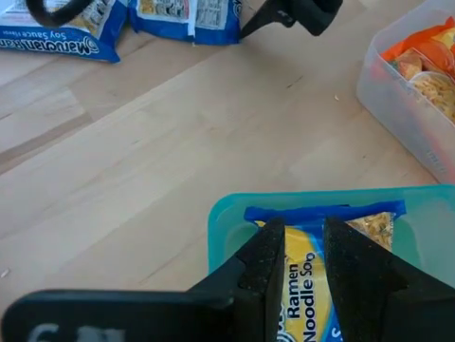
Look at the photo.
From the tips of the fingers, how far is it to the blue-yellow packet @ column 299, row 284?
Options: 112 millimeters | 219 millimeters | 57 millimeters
112 millimeters
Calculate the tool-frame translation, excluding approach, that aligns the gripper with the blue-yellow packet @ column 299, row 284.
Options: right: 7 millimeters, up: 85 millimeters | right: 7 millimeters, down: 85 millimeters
right: 7 millimeters, down: 85 millimeters
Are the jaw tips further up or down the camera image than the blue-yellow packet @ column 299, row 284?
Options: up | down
up
